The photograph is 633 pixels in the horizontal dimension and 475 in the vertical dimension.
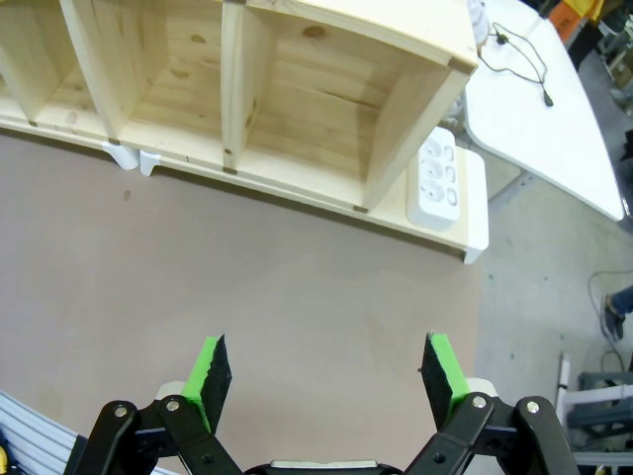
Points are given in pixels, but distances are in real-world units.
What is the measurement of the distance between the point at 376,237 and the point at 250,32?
0.36m

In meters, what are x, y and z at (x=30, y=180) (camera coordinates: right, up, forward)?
(-0.488, 0.110, 0.463)

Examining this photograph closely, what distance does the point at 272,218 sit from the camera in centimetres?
52.8

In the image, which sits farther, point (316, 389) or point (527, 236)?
point (527, 236)

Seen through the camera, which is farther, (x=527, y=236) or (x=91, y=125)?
(x=527, y=236)

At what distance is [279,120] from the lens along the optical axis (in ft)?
1.69

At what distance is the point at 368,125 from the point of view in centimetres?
54.4

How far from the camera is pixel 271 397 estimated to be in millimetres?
438

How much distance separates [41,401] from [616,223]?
327.4cm

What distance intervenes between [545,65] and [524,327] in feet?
4.03

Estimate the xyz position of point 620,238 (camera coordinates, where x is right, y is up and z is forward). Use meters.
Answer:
(2.344, 0.049, 2.055)

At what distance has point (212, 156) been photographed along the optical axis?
0.47m

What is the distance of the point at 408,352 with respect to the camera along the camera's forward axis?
49.9 cm

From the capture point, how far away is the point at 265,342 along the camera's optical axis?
463 millimetres

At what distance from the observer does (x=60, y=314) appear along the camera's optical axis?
409mm

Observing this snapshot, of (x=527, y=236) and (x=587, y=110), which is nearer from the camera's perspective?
(x=587, y=110)

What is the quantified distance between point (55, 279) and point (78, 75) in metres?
0.35

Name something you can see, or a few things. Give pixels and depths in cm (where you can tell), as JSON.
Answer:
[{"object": "open pine-wood shelf", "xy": [297, 89], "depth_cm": 54.0}, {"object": "white power strip", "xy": [439, 178], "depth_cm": 51.1}, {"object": "white side table", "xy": [554, 139], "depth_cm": 80.5}, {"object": "thin black power cable", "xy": [534, 61]}]
